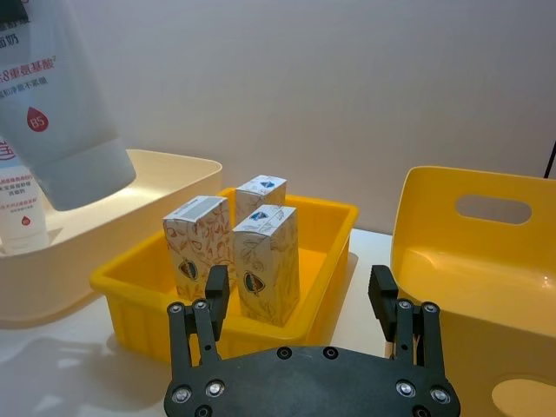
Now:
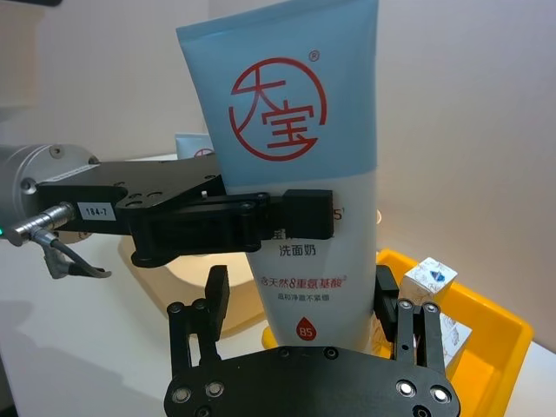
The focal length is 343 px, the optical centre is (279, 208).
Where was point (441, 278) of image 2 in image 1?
[271, 185]
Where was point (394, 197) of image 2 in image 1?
[230, 147]
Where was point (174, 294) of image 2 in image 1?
out of view
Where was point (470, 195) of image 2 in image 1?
[288, 122]
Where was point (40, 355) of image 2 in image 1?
out of view
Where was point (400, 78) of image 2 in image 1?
[199, 30]
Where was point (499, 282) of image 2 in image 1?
[334, 191]
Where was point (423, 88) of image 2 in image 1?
[221, 34]
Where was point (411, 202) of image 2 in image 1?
[245, 146]
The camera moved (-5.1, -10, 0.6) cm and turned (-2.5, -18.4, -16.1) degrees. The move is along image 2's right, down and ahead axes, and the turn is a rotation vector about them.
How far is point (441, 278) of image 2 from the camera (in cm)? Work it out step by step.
Match in image 1: (271, 185)
Lens distortion: small
Corrected for the turn = (271, 185) rotated by (2.5, 18.4, 16.1) degrees = (392, 183)
Shift in y = 183 - 278 = -95 px
Pixels from centre = 183 - 208 = -25 px
Depth = (focal length * move down - pixels from centre * move ahead) / shift = (343 * (-10) - (-25) * 0.6) / (-95) = (-3430 - (-15)) / (-95) = -3415 / (-95) = 35.9 cm
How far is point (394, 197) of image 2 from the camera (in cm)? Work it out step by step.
Match in image 1: (230, 147)
Lens distortion: small
Corrected for the turn = (230, 147) rotated by (2.5, 18.4, 16.1) degrees = (361, 135)
Shift in y = 135 - 197 = -62 px
Pixels from centre = 135 - 208 = -73 px
Depth = (focal length * move down - pixels from centre * move ahead) / shift = (343 * (-10) - (-73) * 0.6) / (-62) = (-3430 - (-43.8)) / (-62) = -3386.2 / (-62) = 54.6 cm
